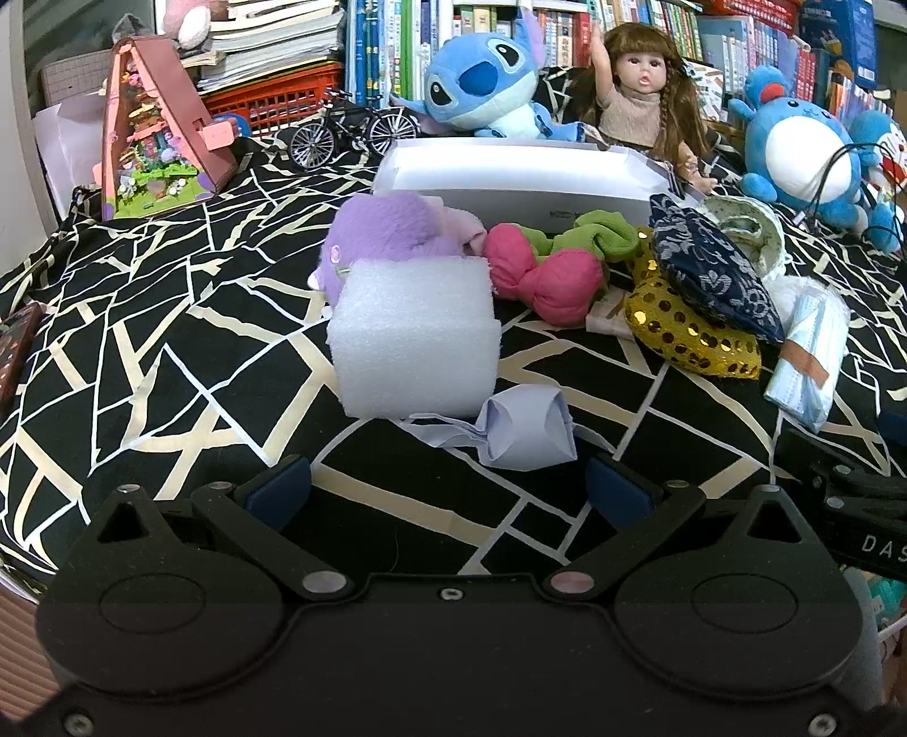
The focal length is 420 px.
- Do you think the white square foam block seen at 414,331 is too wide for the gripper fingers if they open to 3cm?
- yes
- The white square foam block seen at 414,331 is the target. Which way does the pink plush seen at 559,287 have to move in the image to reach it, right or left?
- left
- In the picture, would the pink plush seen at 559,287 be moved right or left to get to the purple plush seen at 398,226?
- left
